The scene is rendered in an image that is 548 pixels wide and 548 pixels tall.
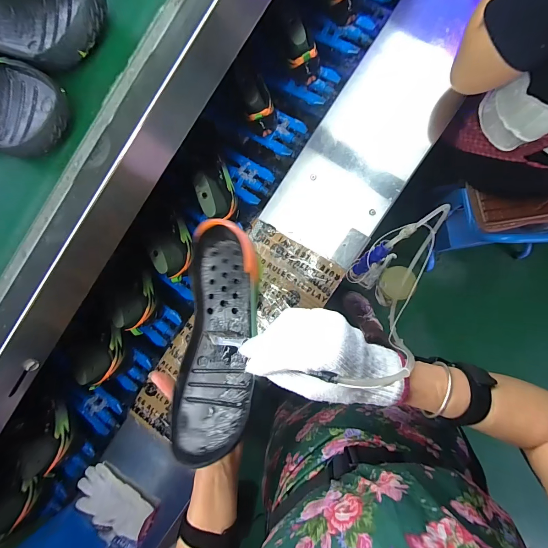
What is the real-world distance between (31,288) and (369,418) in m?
0.473

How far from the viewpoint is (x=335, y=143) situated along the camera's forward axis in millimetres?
678

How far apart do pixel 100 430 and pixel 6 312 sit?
0.581 meters

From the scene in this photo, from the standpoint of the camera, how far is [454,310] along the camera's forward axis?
1.323 m

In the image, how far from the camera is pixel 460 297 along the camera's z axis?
130.4 centimetres

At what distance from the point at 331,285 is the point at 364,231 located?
0.452ft

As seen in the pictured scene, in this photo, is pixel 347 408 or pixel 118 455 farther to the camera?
pixel 118 455

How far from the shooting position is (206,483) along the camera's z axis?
1.280ft

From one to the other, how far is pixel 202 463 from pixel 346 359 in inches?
7.84

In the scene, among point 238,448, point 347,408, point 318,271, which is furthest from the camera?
point 318,271

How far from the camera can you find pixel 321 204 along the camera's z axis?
0.689 m

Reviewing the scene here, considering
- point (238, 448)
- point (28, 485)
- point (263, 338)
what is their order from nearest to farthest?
1. point (263, 338)
2. point (238, 448)
3. point (28, 485)

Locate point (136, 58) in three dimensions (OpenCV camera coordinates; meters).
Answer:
(-0.158, -0.248, 0.352)

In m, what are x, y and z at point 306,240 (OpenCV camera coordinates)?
(0.074, -0.075, 0.690)

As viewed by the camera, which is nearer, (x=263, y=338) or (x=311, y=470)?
(x=263, y=338)

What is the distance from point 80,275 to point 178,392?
0.206 meters

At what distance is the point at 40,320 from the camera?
0.387 metres

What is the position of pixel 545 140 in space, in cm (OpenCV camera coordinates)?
(50.5, -24.8, 56.9)

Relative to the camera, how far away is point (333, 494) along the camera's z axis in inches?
11.69

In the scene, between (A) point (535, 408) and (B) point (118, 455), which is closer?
(A) point (535, 408)

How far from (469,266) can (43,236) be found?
4.538ft

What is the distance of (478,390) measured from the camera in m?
0.315

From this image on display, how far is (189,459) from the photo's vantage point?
0.332 metres
